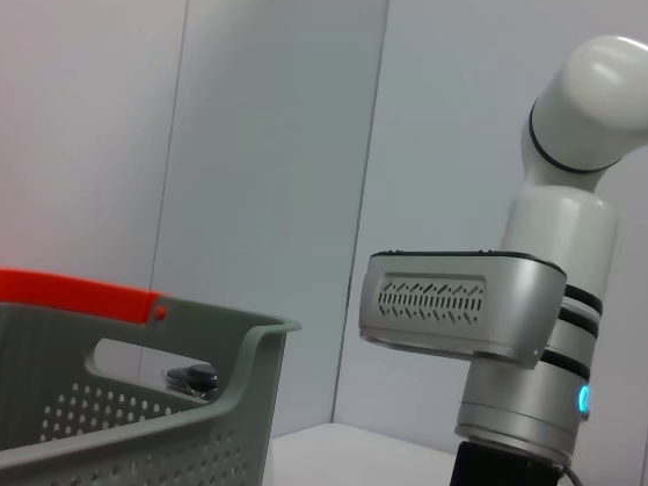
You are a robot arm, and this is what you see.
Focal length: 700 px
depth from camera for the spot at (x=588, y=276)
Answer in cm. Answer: Around 41.3 cm.
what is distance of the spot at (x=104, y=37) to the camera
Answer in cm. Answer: Around 57.4 cm.
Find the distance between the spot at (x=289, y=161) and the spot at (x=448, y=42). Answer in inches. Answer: Around 11.8 in.
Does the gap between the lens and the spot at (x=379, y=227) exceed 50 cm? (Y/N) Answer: Y.
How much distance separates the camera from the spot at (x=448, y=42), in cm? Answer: Around 95.1 cm.
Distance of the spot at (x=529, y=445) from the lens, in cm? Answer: Around 37.6 cm.
